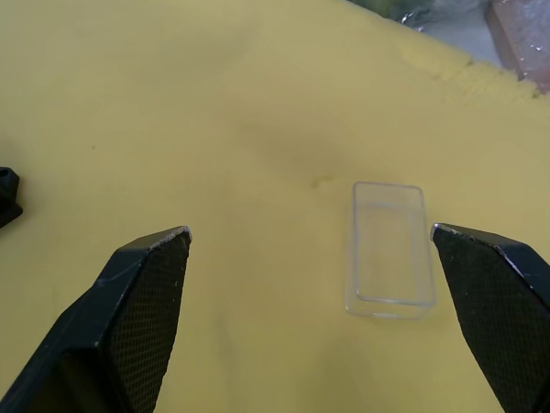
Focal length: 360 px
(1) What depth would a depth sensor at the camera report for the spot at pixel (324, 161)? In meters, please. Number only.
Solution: 0.205
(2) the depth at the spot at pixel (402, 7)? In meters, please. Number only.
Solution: 0.313
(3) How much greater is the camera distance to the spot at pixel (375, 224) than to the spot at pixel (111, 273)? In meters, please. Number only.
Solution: 0.115
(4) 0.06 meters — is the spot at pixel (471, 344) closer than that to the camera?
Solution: nope
